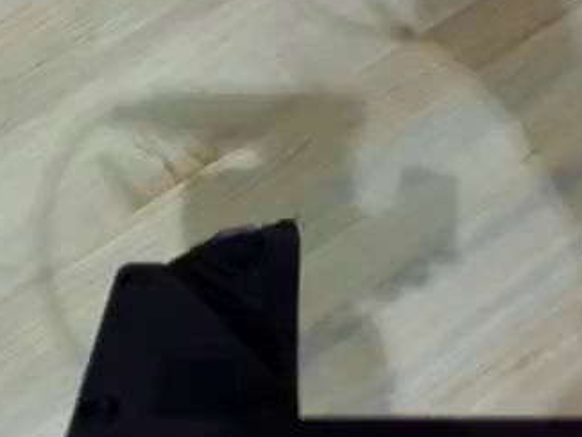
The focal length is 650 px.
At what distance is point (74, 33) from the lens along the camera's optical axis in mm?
448

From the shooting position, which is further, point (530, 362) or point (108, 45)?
point (530, 362)

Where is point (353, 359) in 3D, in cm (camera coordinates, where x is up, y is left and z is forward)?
(-10.3, -4.6, 48.3)

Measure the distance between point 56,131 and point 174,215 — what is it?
0.100 meters

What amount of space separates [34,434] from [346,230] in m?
0.261

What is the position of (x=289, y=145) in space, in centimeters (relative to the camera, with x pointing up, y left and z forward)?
(5.2, 0.1, 46.8)

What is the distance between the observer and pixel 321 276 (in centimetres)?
47.6

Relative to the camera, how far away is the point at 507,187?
48.6cm

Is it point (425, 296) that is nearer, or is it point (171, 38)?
point (171, 38)

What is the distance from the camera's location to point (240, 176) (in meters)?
0.466

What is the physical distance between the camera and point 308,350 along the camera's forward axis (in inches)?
18.87

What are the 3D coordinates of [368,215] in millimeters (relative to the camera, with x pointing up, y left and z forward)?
(2, -57, 477)

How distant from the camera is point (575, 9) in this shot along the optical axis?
482 millimetres

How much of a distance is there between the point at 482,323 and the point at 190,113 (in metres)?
0.265

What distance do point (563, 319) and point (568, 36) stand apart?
0.702 feet

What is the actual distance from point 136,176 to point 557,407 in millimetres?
360

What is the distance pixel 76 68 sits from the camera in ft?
1.475

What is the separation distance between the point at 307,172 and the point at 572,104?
0.683 ft

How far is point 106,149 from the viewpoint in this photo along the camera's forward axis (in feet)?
1.494

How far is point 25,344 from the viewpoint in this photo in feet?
1.507
